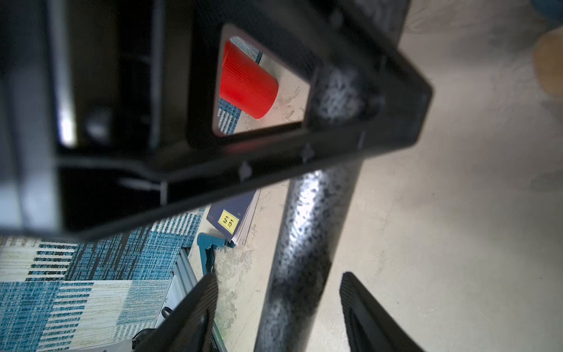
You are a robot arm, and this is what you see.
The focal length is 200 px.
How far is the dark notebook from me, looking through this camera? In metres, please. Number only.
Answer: 0.444
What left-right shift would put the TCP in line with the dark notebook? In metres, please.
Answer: left: 0.112
